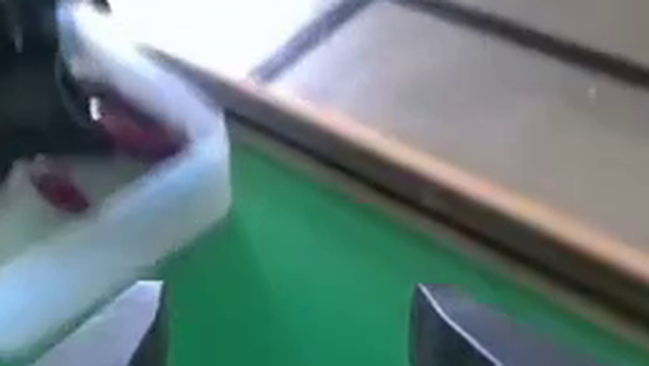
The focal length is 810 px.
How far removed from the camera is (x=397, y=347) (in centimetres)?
43.0

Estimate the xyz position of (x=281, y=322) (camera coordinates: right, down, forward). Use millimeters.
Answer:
(-25, 76, 448)

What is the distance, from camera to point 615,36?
2.047 meters

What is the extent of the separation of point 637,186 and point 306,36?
36.81 inches

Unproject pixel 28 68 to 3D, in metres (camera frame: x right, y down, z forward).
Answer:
(-0.168, -0.065, 0.447)

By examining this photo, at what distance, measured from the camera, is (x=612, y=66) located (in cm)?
196.4

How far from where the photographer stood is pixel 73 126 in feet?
1.572

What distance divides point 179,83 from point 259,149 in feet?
0.237

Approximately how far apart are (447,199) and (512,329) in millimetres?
391

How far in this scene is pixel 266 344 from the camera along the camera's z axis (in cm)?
43.8

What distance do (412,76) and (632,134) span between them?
20.50 inches

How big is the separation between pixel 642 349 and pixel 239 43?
1921 millimetres

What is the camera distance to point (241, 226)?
0.501 m

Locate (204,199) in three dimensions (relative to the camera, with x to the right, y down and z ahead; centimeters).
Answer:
(-7.3, 1.0, 48.2)

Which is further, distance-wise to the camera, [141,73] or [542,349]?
[141,73]

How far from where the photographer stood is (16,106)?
44.5 cm

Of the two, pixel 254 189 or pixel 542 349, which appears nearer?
pixel 542 349

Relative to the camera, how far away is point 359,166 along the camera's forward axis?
51.4 centimetres

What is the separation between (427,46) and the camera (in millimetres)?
2113

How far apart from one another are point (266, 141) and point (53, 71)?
15.5 centimetres
